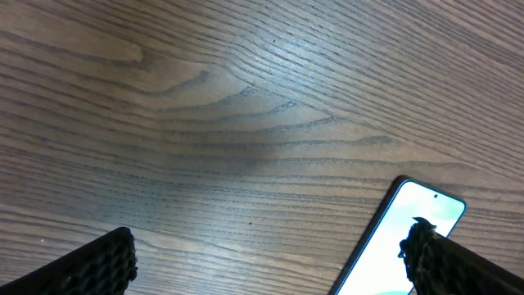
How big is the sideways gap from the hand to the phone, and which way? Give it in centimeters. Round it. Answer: Should be 10 cm right.
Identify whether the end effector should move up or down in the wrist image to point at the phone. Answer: Down, in the camera frame.
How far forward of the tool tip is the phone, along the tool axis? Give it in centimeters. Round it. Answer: About 9 cm along the axis.
